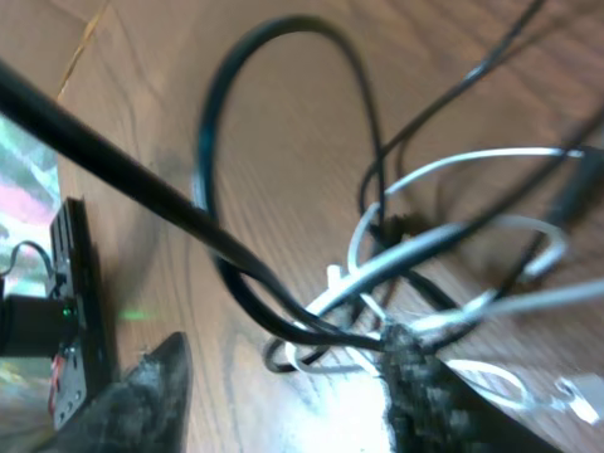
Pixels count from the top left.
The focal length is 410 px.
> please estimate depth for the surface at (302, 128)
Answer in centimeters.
Its depth is about 30.1 centimeters.
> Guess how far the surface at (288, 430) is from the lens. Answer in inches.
It's roughly 9.7 inches from the lens.
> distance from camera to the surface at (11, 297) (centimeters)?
About 38.4 centimeters.
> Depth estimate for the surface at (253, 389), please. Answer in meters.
I'd estimate 0.272 meters.
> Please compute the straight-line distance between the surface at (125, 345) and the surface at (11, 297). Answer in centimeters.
Just about 12.2 centimeters.
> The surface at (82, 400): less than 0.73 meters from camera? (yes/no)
yes
